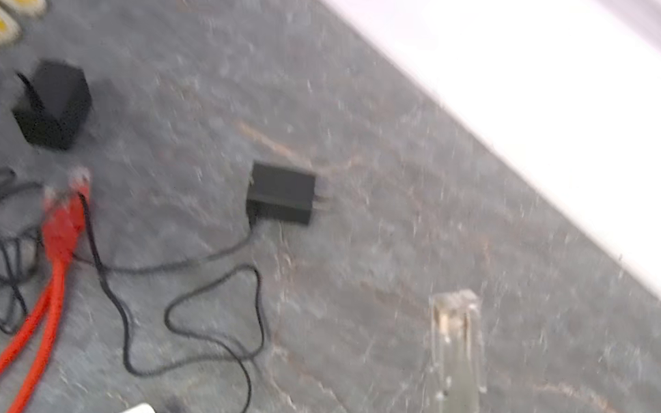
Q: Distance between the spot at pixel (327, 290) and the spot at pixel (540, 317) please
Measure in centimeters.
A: 19.2
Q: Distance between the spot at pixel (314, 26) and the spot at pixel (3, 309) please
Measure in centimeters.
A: 37.0
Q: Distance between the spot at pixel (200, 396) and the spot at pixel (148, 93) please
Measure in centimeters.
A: 24.9
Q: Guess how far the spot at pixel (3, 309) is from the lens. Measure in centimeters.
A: 33.0
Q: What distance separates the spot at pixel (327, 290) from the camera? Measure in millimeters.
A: 366
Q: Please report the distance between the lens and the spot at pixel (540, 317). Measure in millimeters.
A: 380
